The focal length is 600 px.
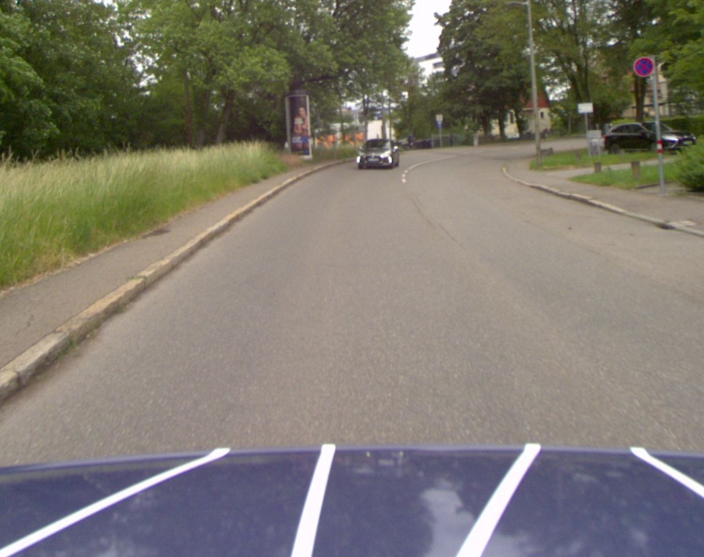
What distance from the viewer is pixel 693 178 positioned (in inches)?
498

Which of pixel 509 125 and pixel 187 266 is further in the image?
pixel 509 125

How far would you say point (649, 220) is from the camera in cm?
1065

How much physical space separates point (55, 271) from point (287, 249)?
325cm

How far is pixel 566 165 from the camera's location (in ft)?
83.1

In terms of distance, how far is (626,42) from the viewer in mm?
33641

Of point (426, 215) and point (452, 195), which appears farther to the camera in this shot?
point (452, 195)

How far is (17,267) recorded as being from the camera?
677 cm

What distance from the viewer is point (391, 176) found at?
2243 centimetres

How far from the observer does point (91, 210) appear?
29.9 ft

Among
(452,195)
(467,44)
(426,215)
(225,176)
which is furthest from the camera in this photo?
(467,44)

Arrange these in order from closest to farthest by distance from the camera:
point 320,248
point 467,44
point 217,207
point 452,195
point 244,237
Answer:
point 320,248, point 244,237, point 217,207, point 452,195, point 467,44

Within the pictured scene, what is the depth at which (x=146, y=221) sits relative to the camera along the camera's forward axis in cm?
1035

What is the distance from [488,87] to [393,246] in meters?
53.2

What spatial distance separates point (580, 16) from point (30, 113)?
31264 mm

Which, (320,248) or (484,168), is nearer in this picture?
(320,248)

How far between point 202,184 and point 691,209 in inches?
435

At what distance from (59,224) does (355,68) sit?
89.5 feet

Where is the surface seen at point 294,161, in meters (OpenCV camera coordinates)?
(-2.81, -5.61, 28.55)

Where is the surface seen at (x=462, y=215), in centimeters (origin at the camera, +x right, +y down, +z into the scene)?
(218, -128, 1211)

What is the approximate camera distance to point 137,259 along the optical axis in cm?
832

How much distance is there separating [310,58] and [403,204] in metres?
17.4

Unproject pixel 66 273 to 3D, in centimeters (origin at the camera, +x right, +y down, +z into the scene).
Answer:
(-357, -7, 758)
